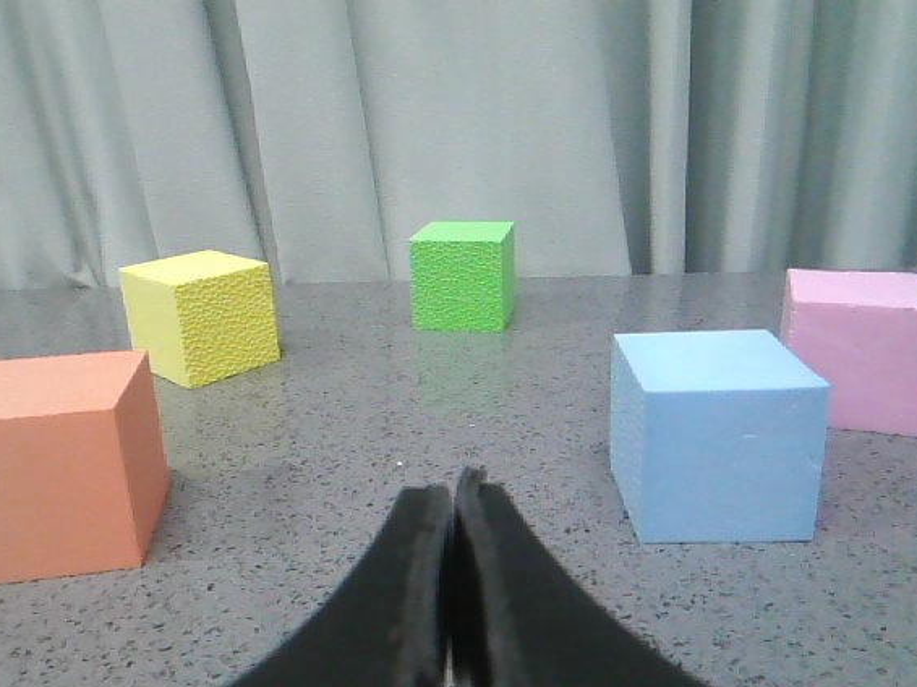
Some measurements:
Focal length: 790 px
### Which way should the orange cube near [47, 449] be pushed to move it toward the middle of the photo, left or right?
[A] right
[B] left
A

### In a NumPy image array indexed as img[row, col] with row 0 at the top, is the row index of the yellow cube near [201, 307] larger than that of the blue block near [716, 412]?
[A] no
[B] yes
A

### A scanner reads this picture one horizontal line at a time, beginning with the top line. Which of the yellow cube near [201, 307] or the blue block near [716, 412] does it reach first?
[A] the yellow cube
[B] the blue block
A

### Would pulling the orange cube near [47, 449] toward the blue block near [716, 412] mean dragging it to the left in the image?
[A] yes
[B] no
B

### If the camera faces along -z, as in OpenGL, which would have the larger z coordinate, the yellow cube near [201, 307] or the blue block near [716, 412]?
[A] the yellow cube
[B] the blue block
B

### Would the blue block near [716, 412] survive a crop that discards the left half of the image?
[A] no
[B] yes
B

